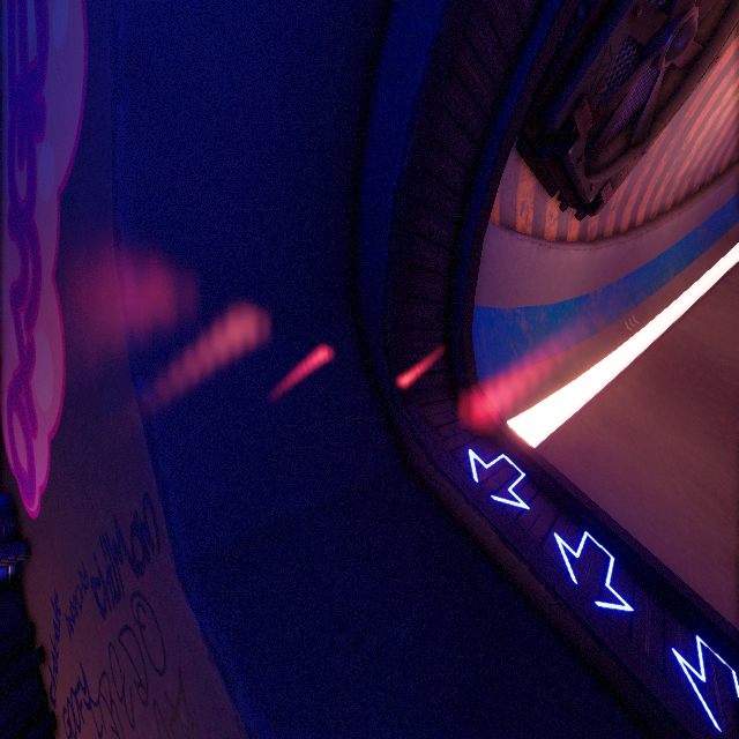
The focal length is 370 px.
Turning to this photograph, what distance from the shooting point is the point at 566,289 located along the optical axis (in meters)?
11.8

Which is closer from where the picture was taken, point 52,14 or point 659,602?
point 52,14

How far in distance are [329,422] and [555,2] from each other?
20.7ft

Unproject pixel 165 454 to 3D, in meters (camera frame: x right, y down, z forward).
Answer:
(-1.34, 0.56, 2.43)

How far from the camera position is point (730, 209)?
72.0 feet

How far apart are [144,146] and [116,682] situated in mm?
4152

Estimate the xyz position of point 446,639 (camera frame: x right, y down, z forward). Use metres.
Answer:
(0.57, 1.99, 2.72)

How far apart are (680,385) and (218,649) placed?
686 inches

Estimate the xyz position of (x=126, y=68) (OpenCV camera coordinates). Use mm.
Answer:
(-1661, -2056, 2525)

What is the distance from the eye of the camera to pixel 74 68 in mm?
2910

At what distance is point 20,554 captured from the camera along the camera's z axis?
15.4 feet

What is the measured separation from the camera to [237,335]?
318cm

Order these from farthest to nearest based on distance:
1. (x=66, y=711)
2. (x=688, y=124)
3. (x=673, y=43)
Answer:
(x=688, y=124) → (x=673, y=43) → (x=66, y=711)

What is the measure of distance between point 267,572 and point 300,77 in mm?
4306

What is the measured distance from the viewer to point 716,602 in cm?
619

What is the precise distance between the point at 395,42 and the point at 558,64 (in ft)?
10.5

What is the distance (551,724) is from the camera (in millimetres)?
2602

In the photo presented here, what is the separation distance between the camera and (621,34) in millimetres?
5570

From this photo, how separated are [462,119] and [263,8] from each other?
2.88 meters

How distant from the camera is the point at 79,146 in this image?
293 centimetres

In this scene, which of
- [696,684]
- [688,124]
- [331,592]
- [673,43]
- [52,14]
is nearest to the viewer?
[331,592]

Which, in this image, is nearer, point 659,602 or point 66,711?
point 66,711

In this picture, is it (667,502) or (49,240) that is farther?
(667,502)
